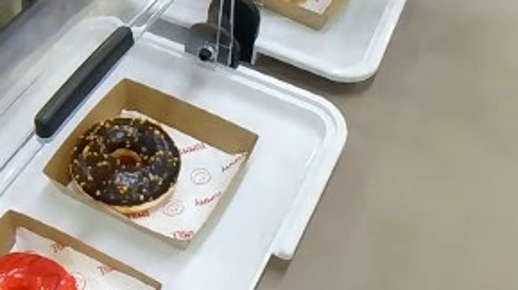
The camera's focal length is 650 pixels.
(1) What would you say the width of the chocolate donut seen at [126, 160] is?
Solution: Around 0.087 meters, I'd say.
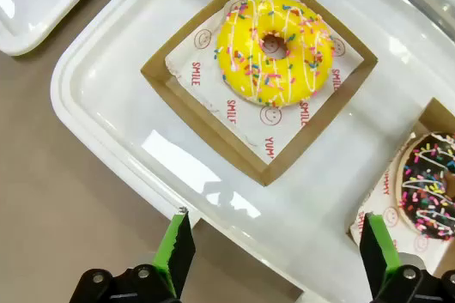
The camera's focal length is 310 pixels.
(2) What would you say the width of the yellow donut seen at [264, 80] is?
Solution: Around 0.091 meters, I'd say.
